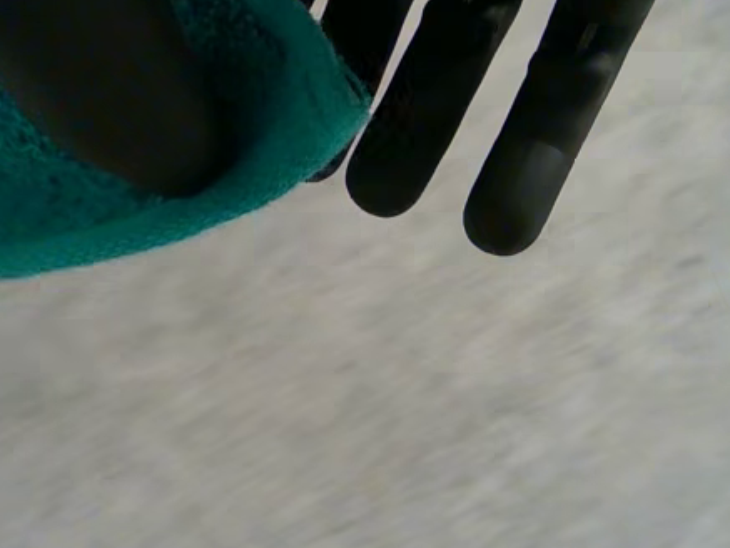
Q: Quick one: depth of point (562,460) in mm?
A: ~635 mm
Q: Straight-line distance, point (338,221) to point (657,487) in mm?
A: ~408 mm
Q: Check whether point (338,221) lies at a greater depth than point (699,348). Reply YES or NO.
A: NO
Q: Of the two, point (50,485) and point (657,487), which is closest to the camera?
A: point (50,485)
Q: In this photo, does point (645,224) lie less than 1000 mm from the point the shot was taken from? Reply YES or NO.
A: YES
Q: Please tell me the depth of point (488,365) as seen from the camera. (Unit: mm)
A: ~608 mm
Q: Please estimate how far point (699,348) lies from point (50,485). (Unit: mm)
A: ~608 mm
